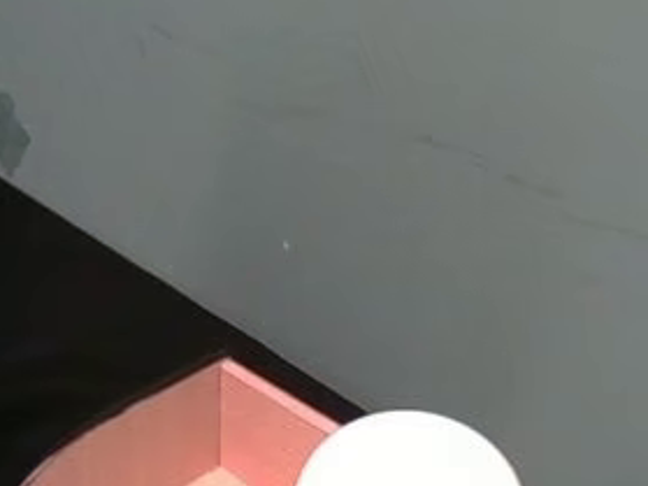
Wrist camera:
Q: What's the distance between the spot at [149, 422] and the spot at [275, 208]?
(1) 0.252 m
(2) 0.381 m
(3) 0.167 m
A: (1)
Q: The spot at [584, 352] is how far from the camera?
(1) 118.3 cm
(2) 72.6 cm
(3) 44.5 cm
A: (3)
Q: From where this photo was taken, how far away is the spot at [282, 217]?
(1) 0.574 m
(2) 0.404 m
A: (1)
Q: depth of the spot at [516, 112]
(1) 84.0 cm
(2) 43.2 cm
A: (2)
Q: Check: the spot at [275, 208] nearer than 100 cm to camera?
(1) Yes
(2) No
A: (1)
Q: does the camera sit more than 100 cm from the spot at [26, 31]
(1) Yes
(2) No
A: (2)
